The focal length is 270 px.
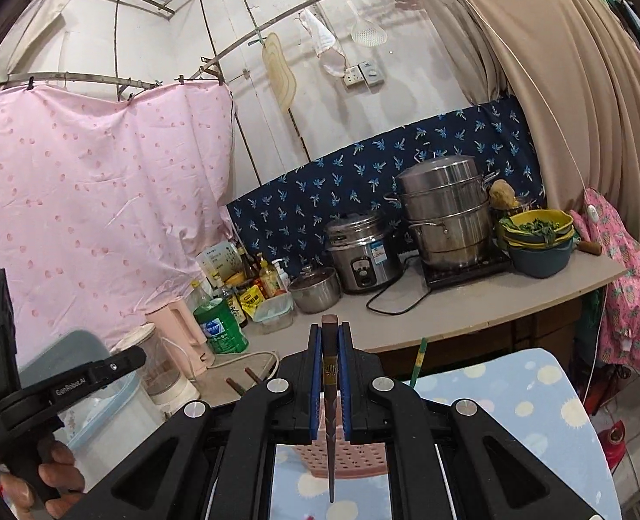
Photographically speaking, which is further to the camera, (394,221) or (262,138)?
(262,138)

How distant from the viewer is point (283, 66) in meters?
0.840

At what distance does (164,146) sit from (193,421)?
1199 mm

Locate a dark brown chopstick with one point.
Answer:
(330, 413)

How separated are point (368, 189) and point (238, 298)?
0.693 metres

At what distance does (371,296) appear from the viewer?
2.952ft

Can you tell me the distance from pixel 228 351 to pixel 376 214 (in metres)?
0.677

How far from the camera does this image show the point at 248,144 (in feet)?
4.120

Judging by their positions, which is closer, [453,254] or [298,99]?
[453,254]

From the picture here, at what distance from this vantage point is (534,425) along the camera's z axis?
0.251 meters

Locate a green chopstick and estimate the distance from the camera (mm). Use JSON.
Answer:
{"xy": [419, 361], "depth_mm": 312}

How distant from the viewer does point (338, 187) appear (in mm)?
1102

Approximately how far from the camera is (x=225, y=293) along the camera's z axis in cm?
101.9

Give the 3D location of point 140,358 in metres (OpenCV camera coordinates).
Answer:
(-0.151, 0.081, 0.176)

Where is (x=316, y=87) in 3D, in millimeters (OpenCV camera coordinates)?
(-25, -816, 1080)

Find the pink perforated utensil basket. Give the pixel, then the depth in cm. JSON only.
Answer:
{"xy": [351, 461], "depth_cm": 31.5}

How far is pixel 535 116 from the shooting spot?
644mm

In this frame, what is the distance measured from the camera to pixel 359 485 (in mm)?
306

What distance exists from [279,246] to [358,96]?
81.3 cm

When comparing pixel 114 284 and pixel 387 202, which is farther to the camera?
pixel 387 202
